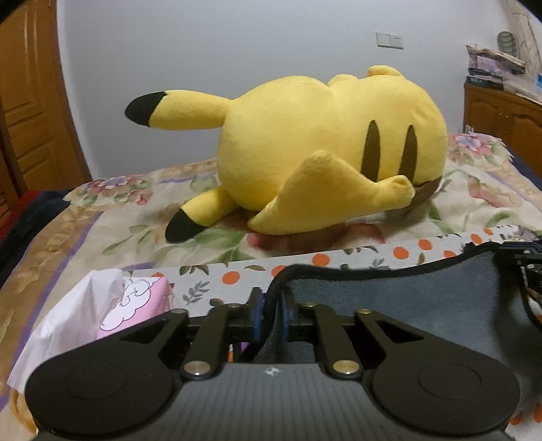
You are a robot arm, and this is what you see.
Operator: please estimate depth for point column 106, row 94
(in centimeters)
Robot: 110.1cm
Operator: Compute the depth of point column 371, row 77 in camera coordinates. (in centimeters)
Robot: 33.9cm
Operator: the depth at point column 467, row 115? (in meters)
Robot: 1.179m
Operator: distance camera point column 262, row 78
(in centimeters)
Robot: 116.4cm
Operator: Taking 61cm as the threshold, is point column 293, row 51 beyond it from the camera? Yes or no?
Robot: yes
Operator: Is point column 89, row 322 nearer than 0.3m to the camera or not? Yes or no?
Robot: yes
